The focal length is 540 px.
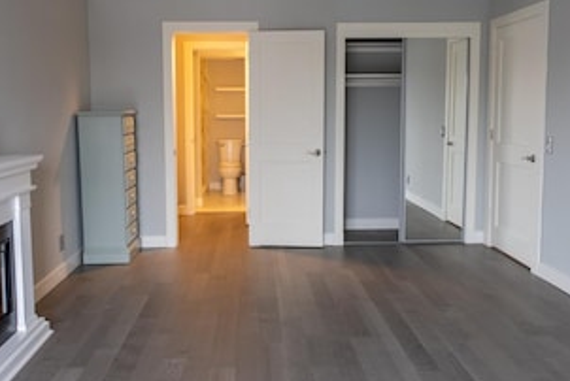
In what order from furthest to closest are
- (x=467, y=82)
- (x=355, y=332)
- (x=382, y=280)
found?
(x=467, y=82) > (x=382, y=280) > (x=355, y=332)

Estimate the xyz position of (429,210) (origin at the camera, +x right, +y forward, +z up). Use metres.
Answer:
(1.79, 6.64, -0.23)

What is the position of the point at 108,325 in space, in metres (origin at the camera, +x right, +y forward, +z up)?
(-1.08, 3.42, -0.82)

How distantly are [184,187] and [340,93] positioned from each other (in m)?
2.59

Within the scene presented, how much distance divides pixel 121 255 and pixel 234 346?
198 centimetres

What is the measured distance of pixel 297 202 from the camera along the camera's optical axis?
5215 mm

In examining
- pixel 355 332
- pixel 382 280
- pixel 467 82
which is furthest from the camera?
pixel 467 82

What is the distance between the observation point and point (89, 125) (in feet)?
14.9

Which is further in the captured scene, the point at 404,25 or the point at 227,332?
the point at 404,25

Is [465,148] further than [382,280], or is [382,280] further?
[465,148]

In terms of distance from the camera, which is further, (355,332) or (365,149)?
(365,149)

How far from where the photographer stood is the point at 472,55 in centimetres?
509

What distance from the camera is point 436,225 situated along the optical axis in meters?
6.05

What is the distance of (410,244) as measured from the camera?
5326 mm

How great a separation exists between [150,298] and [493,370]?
7.55ft

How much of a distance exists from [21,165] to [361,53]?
12.3ft

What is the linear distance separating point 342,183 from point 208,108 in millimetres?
3575

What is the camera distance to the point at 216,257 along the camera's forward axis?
4.93 meters

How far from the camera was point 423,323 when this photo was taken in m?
3.42

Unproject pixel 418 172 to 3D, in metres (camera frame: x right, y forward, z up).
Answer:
(1.72, 6.86, 0.24)

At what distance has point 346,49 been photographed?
17.6 feet

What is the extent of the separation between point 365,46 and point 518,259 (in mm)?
2486

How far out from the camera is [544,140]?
4194mm
